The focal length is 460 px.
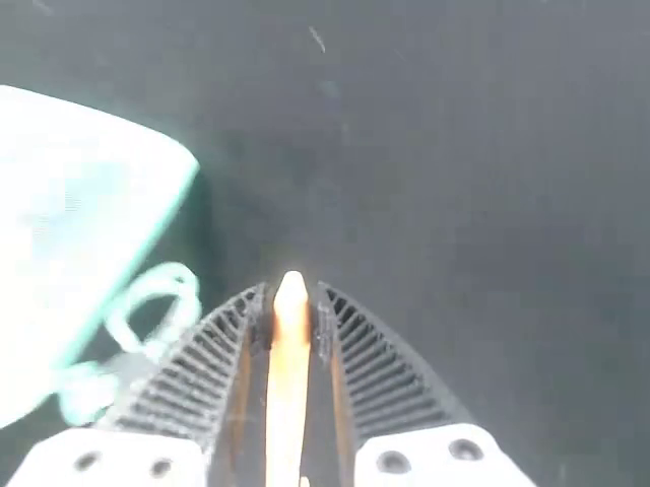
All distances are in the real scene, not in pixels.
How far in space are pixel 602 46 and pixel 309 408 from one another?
32.8cm

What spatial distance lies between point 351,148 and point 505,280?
13.8cm

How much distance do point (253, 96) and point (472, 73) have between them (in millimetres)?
155

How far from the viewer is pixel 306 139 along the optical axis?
1.042ft

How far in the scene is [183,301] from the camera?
0.986 ft

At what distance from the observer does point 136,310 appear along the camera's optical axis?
300 mm

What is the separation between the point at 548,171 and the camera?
32.3 cm

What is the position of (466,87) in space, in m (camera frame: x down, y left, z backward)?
(-0.105, -0.104, -0.326)

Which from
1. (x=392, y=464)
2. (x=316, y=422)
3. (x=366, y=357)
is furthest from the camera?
(x=316, y=422)

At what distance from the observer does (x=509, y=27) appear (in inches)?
13.02

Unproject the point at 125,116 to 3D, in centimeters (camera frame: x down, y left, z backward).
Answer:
(-8.2, 13.1, -31.4)

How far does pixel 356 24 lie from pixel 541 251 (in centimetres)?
20.3

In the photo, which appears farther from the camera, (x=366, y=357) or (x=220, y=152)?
(x=220, y=152)

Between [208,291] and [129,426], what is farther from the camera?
[208,291]

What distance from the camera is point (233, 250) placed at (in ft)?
1.011

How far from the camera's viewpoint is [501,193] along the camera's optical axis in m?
0.320

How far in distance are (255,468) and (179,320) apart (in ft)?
0.353

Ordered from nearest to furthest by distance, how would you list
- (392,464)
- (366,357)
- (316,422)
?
1. (392,464)
2. (366,357)
3. (316,422)

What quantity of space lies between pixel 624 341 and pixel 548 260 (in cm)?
7.4

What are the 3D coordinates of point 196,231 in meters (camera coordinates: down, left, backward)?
(-0.004, 0.082, -0.308)

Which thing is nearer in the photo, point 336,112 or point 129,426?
point 129,426

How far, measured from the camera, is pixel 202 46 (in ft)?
1.052

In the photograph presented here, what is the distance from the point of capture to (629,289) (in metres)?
0.317
